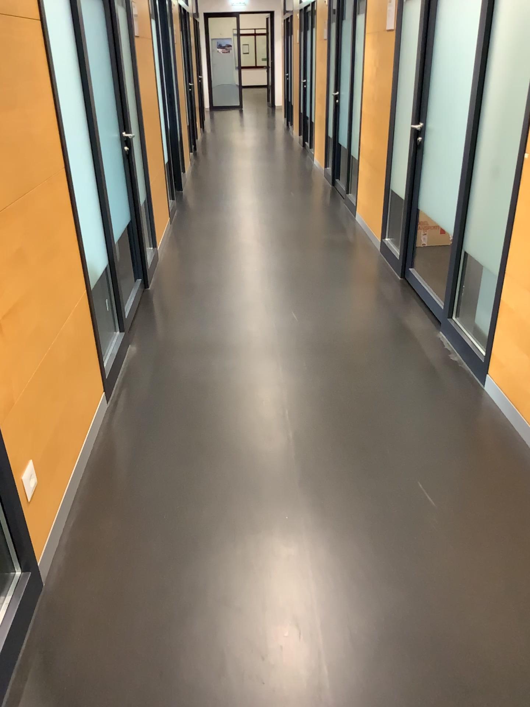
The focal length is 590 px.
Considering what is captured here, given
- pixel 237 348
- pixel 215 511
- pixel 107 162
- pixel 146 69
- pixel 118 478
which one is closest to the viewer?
pixel 215 511

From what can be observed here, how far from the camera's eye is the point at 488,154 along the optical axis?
2725 millimetres

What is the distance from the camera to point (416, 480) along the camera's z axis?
2.22 metres

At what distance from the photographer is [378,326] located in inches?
137

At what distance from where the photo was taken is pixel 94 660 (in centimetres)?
158

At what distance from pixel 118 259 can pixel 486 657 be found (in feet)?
8.51

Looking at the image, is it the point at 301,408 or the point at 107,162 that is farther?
the point at 107,162

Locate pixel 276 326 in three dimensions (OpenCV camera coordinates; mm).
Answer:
(73, -119, 3518)

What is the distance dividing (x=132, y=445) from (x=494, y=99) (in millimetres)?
2193

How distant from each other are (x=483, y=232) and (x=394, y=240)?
1.84 m

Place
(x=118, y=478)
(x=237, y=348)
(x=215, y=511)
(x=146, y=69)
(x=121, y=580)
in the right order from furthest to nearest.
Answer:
(x=146, y=69) > (x=237, y=348) > (x=118, y=478) > (x=215, y=511) > (x=121, y=580)

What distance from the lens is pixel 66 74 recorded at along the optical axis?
2.24m

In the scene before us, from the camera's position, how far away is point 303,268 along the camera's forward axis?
14.5 feet

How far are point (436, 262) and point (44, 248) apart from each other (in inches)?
128

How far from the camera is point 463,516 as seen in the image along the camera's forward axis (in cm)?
204

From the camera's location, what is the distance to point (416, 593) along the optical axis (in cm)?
175

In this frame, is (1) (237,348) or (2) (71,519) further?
(1) (237,348)

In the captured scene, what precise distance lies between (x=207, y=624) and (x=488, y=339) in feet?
6.15

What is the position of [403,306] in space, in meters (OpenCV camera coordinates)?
(0.89, -0.25, 3.76)

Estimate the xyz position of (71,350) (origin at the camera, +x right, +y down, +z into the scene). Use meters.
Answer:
(-0.73, 0.02, 2.21)

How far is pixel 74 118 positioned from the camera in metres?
2.37

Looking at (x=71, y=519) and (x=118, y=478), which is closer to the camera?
(x=71, y=519)

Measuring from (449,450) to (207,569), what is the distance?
1114 millimetres
